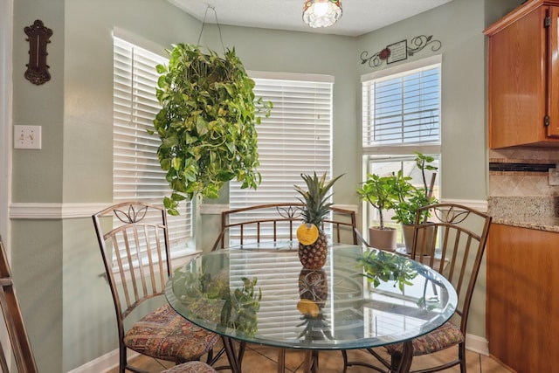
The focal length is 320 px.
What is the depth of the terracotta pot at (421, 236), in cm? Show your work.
Edge pixels: (426, 223), (426, 255)
True size ≈ 24.7 cm
Size in pixels = 255 - 223 = 32 px
Distance = focal length × true size / size in pixels = 320 × 24.7 / 32 = 247.0 cm
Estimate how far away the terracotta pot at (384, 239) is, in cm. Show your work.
Edge pixels: (369, 238), (396, 238)
True size ≈ 22.1 cm
Size in pixels = 396 - 369 = 27 px
Distance = focal length × true size / size in pixels = 320 × 22.1 / 27 = 261.9 cm
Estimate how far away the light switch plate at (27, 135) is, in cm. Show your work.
Edge pixels: (13, 137), (41, 137)
True size ≈ 16.0 cm
Size in pixels = 41 - 13 = 28 px
Distance = focal length × true size / size in pixels = 320 × 16.0 / 28 = 182.9 cm
